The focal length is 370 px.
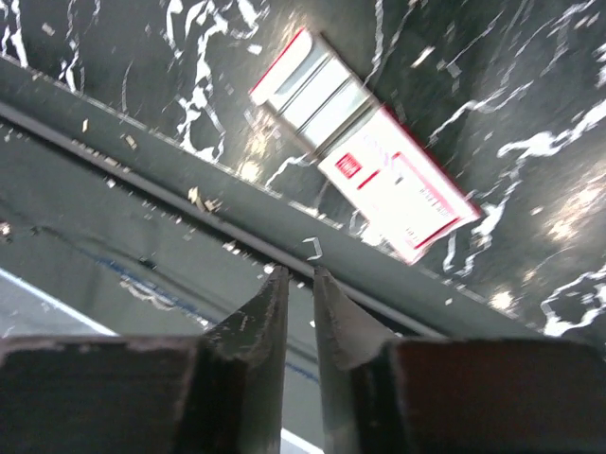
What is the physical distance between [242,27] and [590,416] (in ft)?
0.624

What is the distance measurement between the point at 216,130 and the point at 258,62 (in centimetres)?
4.2

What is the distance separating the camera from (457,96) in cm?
16.1

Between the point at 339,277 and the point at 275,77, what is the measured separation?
114 millimetres

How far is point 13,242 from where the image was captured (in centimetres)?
27.2

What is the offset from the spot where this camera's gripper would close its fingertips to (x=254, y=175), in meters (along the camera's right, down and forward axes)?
(-0.027, -0.050, 0.053)

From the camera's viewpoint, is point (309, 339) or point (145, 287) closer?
point (309, 339)

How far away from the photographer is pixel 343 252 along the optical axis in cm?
20.9

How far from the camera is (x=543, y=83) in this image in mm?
150

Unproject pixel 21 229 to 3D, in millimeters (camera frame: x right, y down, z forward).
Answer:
(-206, -1, 264)

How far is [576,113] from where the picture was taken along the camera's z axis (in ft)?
0.495

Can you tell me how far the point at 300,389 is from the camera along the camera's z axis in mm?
250

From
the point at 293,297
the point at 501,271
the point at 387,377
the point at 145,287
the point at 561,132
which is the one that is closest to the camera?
the point at 387,377

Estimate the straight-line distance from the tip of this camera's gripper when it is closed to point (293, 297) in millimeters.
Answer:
78

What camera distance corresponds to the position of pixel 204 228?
0.229 m

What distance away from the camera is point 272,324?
0.292 ft

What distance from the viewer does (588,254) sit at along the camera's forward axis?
170 millimetres

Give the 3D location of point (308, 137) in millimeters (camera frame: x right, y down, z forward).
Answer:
(1, -47, 186)

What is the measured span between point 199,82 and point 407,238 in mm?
135

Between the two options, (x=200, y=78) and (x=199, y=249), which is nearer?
(x=200, y=78)

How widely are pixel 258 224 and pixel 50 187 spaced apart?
0.146 metres

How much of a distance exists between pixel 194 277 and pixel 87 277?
0.089 m

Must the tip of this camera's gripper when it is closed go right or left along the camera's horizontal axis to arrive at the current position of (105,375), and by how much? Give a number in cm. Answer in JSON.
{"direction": "left", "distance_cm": 1.6}

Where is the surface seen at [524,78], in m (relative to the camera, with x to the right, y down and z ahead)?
(0.090, -0.063, 0.151)

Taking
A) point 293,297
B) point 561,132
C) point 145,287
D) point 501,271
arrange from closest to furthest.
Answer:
point 561,132 < point 501,271 < point 293,297 < point 145,287

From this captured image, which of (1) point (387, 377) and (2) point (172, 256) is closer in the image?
(1) point (387, 377)

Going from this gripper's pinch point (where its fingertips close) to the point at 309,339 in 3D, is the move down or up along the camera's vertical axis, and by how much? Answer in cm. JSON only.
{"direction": "down", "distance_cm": 4.9}
